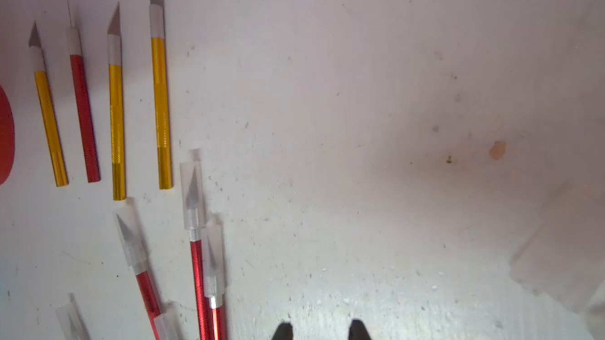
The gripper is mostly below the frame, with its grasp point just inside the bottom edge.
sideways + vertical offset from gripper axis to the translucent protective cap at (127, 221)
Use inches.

left by 6.0, then down by 2.1

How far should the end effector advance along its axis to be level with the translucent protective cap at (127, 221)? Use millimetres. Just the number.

129

